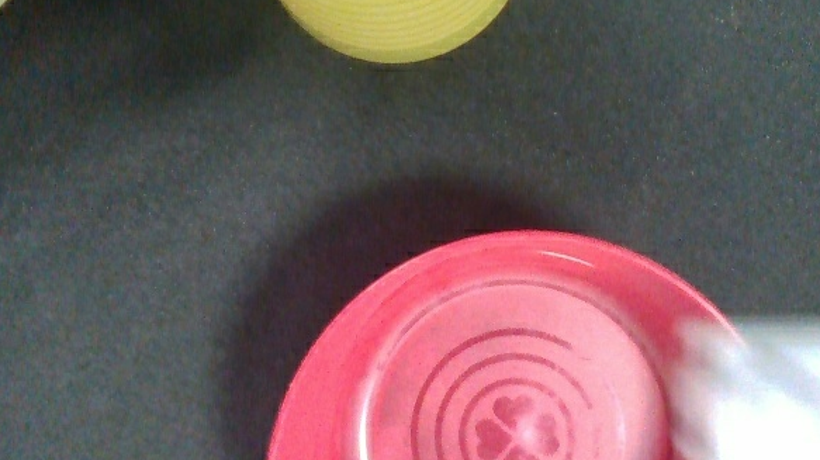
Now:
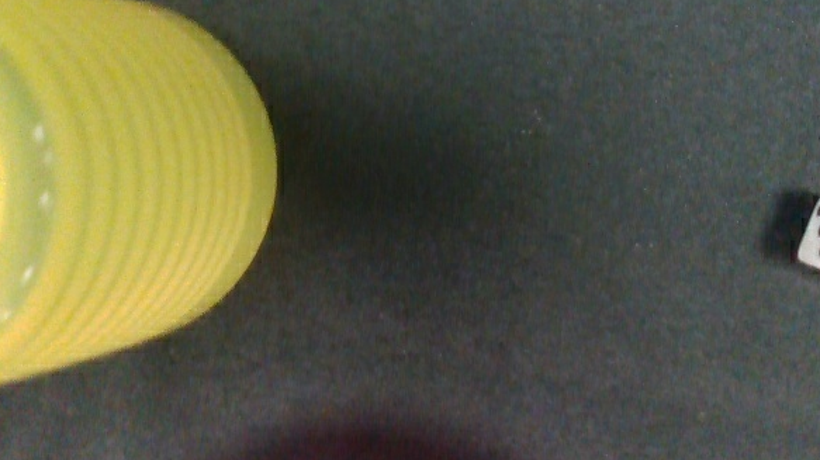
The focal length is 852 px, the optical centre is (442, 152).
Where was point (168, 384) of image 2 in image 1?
[378, 96]
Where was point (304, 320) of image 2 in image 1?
[496, 91]
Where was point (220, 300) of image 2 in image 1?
[442, 50]
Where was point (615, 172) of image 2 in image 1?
[774, 76]
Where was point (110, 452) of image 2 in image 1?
[316, 128]
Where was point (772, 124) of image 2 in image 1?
out of view
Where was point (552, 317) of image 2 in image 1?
[681, 163]
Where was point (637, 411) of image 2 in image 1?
[716, 258]
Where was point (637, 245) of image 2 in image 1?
[768, 136]
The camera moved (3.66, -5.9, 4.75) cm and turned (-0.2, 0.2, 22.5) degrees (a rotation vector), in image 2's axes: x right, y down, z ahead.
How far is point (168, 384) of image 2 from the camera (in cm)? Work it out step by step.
In image 1: (378, 96)
Lens distortion: small
Without the rotation = (378, 96) rotated by (0.2, -0.2, -22.5) degrees = (358, 122)
Parallax in y = 122 − 384 = -262 px
Pixels from centre = 122 − 152 = -30 px
Depth = (focal length × move down − pixels from centre × move ahead) / parallax = (852 × (-5.9) − (-30) × 4.75) / (-262) = (-5026.8 − (-142.5)) / (-262) = -4884.3 / (-262) = 18.6 cm
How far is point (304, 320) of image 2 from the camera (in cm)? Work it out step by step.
In image 1: (496, 91)
Lens distortion: small
Without the rotation = (496, 91) rotated by (0.2, -0.2, -22.5) degrees = (465, 73)
Parallax in y = 73 − 320 = -247 px
Pixels from centre = 73 − 152 = -79 px
Depth = (focal length × move down − pixels from centre × move ahead) / parallax = (852 × (-5.9) − (-79) × 4.75) / (-247) = (-5026.8 − (-375.25)) / (-247) = -4651.55 / (-247) = 18.8 cm
